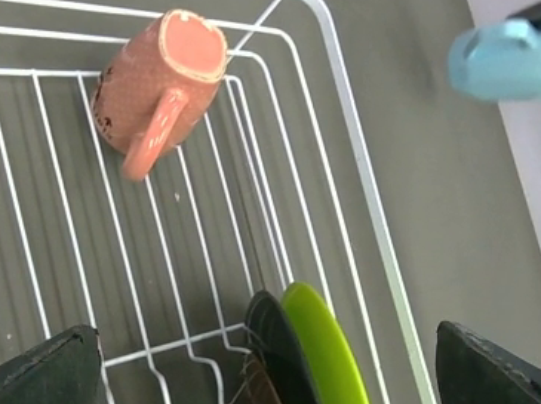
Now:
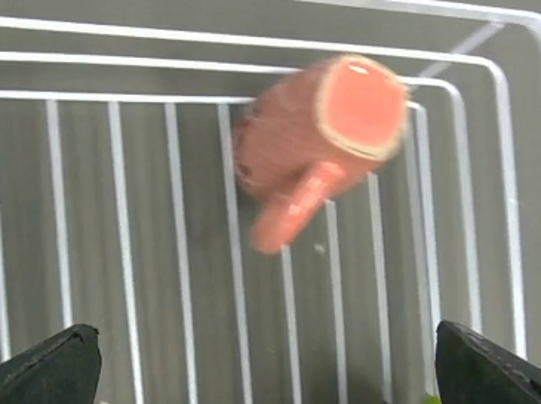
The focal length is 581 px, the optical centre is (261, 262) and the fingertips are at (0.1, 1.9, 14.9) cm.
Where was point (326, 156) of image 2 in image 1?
[173, 83]
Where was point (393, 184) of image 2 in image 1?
[225, 132]
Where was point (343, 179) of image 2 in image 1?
[188, 106]
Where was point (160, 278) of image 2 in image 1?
[47, 226]
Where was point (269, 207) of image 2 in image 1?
[131, 147]
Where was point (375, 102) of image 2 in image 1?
[202, 38]
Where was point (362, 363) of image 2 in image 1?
[228, 281]
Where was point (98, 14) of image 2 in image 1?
out of view
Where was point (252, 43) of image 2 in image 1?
[95, 10]
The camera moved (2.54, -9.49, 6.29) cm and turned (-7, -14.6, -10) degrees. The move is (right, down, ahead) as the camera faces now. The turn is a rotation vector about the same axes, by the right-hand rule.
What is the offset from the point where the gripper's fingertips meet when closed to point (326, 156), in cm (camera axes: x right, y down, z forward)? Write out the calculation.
Same point in image 1: (173, 83)
Lens distortion: small
Corrected for the turn = (173, 83) rotated by (7, 14.6, 10) degrees = (361, 1)
Shift in y = 1 - 156 = -155 px
Pixels from centre = 1 - 262 = -261 px
Depth = (focal length × move down - pixels from centre × move ahead) / shift = (581 × (-9.49) - (-261) × 6.29) / (-155) = (-5513.69 - (-1641.69)) / (-155) = -3872 / (-155) = 25.0 cm
Right of the camera = (x - centre x) × depth / focal length = (326 - 261) × 25.0 / 581 = 2.8 cm
Down from the camera = (y - centre y) × depth / focal length = (156 - 262) × 25.0 / 581 = -4.6 cm
Offset = (right, down, depth) - fingertips = (2.8, -4.6, 25.0) - (0.1, 1.9, 14.9) = (2.7, -6.5, 10.1) cm
Between the fingers? no
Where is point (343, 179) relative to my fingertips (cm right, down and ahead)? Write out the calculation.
Same point in image 1: (188, 106)
Lens distortion: small
Corrected for the turn = (188, 106) rotated by (7, 14.6, 10) degrees = (373, 28)
Shift in y = 28 - 179 = -151 px
Pixels from centre = 28 - 262 = -234 px
Depth = (focal length × move down - pixels from centre × move ahead) / shift = (581 × (-9.49) - (-234) × 6.29) / (-151) = (-5513.69 - (-1471.86)) / (-151) = -4041.83 / (-151) = 26.8 cm
Right of the camera = (x - centre x) × depth / focal length = (343 - 261) × 26.8 / 581 = 3.8 cm
Down from the camera = (y - centre y) × depth / focal length = (179 - 262) × 26.8 / 581 = -3.8 cm
Offset = (right, down, depth) - fingertips = (3.8, -3.8, 26.8) - (0.1, 1.9, 14.9) = (3.7, -5.7, 11.9) cm
Between the fingers? no
